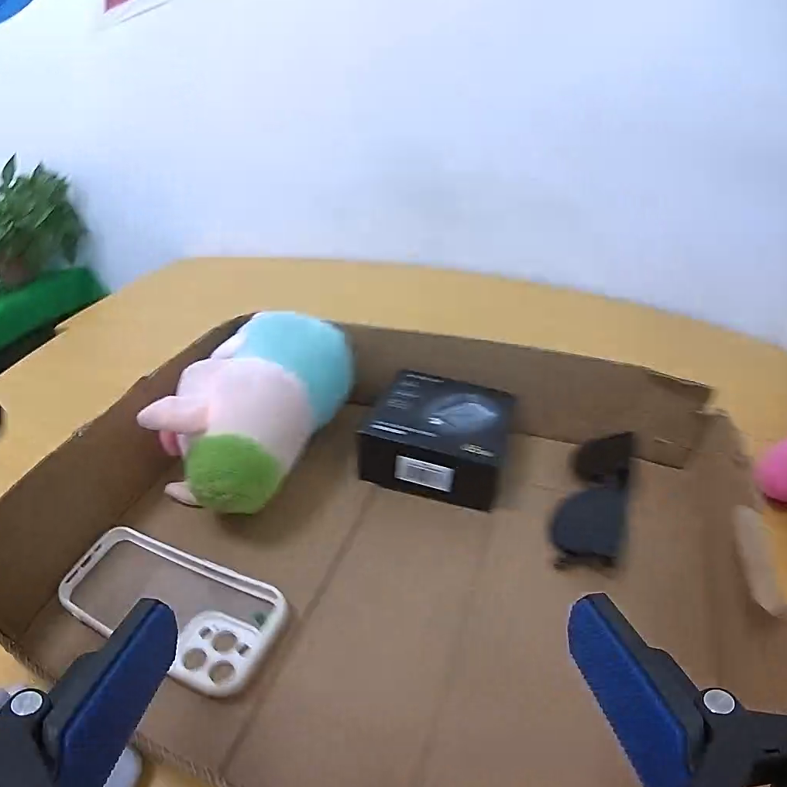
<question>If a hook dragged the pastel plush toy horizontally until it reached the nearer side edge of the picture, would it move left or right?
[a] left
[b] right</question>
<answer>a</answer>
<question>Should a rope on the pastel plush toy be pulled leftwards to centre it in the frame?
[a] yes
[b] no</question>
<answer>b</answer>
